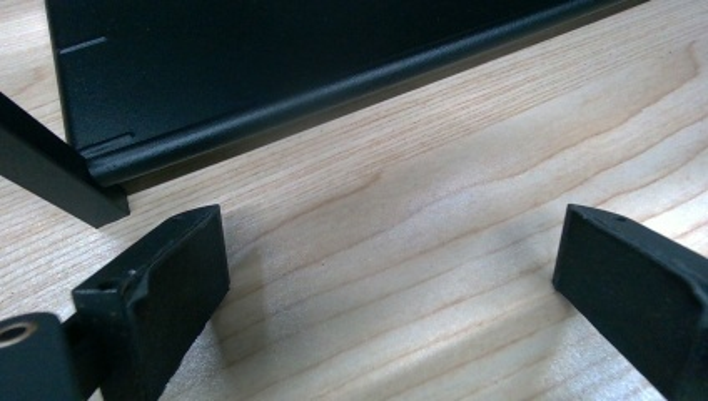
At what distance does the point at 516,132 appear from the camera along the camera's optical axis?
0.497ft

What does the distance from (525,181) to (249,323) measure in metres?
0.113

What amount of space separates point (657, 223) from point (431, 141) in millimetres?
88

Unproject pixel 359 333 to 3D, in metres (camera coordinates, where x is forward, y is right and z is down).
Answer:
(0.117, 0.002, 0.043)

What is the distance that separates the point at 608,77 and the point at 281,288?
17.1 centimetres

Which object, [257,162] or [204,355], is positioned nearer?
[204,355]

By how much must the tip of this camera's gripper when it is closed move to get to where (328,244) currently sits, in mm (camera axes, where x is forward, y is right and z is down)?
(17, -19, 8)

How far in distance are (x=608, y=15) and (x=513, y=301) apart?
0.536 feet

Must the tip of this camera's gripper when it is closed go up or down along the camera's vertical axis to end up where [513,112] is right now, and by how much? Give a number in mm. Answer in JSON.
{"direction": "up", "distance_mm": 46}

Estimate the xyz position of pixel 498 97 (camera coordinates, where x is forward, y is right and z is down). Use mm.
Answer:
(160, 64, -46)

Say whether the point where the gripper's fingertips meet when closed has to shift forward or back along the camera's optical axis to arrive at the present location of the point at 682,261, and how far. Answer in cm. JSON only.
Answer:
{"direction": "back", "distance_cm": 5.3}

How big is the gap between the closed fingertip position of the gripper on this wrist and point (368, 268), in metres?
0.021

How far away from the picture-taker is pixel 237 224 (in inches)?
5.32

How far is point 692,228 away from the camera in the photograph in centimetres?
13.0

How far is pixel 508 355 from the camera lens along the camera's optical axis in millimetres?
113

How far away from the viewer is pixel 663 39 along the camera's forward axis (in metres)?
0.176

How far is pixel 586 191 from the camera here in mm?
138

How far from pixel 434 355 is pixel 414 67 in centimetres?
11.4

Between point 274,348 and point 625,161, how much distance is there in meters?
0.151

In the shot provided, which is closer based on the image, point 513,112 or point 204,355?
point 204,355

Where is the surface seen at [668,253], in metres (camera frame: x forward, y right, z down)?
(0.064, 0.056, 0.009)

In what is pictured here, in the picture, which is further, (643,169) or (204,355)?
(643,169)

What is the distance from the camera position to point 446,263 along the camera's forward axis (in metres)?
0.126

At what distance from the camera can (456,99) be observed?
160mm

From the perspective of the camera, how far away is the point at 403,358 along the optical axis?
113 mm
